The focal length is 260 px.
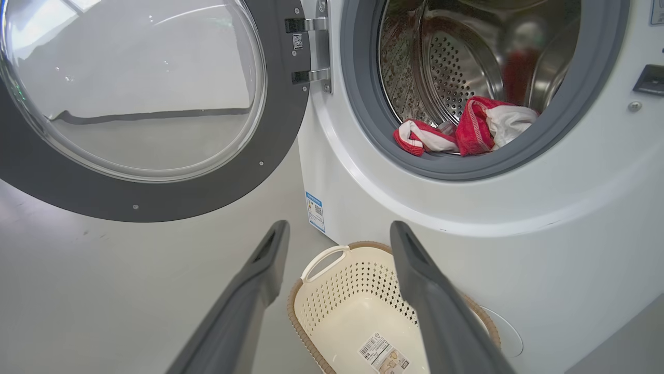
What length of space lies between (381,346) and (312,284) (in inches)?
7.49

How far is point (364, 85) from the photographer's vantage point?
448 mm

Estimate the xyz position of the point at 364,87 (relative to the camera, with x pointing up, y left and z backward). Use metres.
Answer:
(0.217, -0.058, -0.448)

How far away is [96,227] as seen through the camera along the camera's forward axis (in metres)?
0.85

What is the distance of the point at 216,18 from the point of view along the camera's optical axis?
1.115 feet

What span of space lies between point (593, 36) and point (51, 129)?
0.60 metres

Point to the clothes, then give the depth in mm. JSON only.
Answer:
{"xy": [466, 130], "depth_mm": 393}

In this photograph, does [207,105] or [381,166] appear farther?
[381,166]

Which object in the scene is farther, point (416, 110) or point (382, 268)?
point (416, 110)

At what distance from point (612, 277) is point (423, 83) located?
0.63 meters

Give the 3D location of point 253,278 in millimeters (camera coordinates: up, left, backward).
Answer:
(-22, 25, -81)

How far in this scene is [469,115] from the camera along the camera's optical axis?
383 mm

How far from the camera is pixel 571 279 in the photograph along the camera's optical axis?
29.1cm

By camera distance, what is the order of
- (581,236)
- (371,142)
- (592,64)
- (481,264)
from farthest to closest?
(371,142), (481,264), (581,236), (592,64)

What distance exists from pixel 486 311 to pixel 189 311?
615 mm

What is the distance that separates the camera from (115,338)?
0.53 meters

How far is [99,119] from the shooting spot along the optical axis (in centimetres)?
33.5

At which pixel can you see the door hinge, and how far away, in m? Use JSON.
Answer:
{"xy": [322, 51], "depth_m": 0.441}

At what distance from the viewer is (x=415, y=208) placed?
0.45 meters
